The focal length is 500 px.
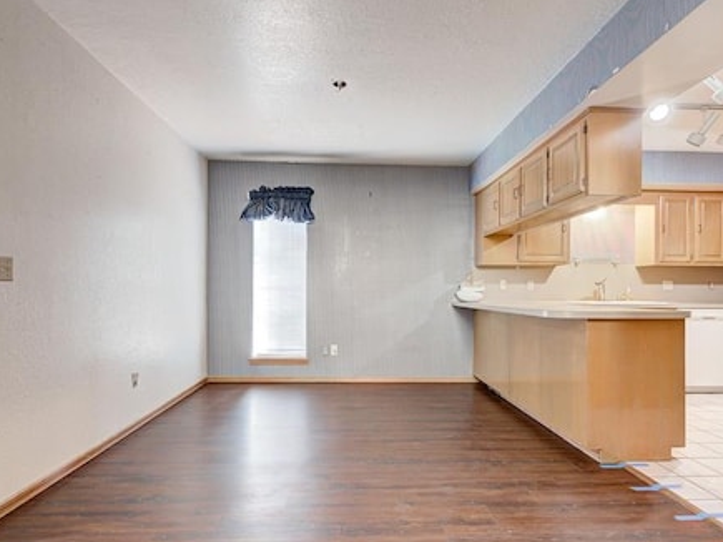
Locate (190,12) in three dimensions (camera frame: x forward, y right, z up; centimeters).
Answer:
(266, -90, 136)

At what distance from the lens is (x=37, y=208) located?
2616mm

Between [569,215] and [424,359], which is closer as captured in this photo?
[569,215]

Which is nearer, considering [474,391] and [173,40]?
[173,40]

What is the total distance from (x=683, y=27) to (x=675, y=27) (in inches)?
1.4

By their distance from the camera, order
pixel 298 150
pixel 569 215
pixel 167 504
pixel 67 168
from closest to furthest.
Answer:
1. pixel 167 504
2. pixel 67 168
3. pixel 569 215
4. pixel 298 150

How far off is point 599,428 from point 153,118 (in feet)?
13.4

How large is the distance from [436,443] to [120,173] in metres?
2.99

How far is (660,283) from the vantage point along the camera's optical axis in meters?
5.90

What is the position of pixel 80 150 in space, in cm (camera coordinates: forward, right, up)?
(306, -172, 73)

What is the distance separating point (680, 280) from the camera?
5.93 meters

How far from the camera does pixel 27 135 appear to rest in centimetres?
254

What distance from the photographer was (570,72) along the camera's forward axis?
3242 millimetres

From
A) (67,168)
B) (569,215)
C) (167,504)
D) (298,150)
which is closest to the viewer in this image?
(167,504)

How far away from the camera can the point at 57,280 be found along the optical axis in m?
2.78

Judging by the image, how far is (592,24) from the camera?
110 inches

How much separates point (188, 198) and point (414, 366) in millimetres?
3148

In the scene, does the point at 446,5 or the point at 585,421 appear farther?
the point at 585,421

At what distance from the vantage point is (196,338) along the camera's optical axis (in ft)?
17.7

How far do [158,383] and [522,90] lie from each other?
12.4 feet

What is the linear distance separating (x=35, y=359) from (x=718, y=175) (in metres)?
6.56

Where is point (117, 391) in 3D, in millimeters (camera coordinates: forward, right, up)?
(3491, -1738, -860)

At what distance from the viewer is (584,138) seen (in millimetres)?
3292
